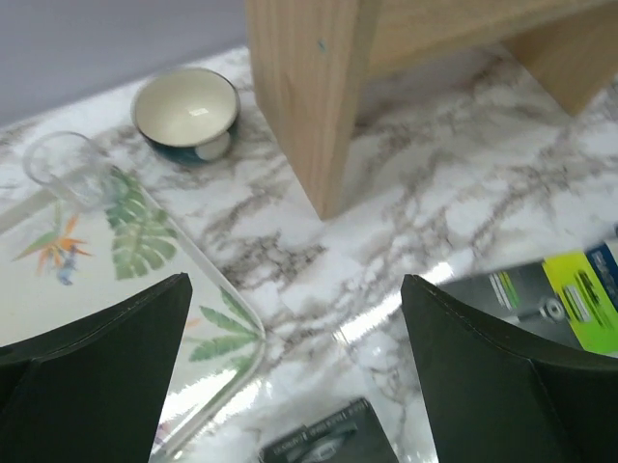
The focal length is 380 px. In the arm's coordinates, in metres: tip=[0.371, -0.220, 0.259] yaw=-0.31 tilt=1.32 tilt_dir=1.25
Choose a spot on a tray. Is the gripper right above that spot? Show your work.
Tray: pixel (70, 265)
Going straight down, the gripper lands at: (290, 363)
Error right in the picture: about -0.231 m
Error up in the picture: about 0.093 m
Picture right, in the arm's axes = (cos(yaw), sin(yaw)) = (cos(-0.31), sin(-0.31)) = (0.952, -0.305)
Picture up, in the arm's axes = (-sin(yaw), cos(yaw)) = (0.305, 0.952)
Move = error right * picture right + error up * picture up = -0.231 * (0.952, -0.305) + 0.093 * (0.305, 0.952) = (-0.192, 0.159) m
New position = tip + move = (0.371, -0.220) + (-0.192, 0.159) = (0.179, -0.061) m
Length of the move = sqrt((-0.192)^2 + 0.159^2) = 0.249 m
Lined up (within 0.02 m)? 0.249 >= 0.02, so no
